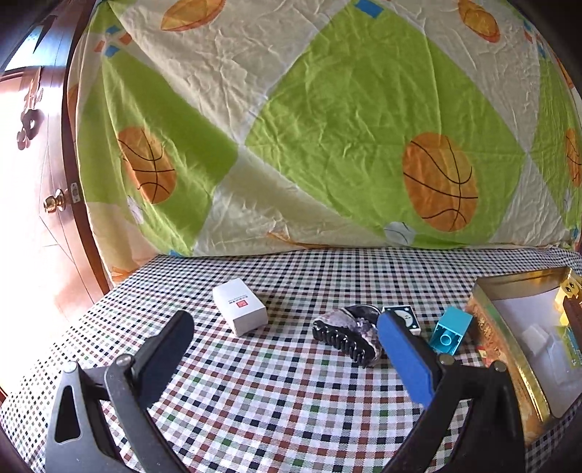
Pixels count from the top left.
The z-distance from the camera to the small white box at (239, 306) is twenty-four centimetres.
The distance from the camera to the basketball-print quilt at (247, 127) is thirty centimetres.
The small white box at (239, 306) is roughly four centimetres across.
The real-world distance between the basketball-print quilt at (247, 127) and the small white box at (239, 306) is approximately twenty-six centimetres.
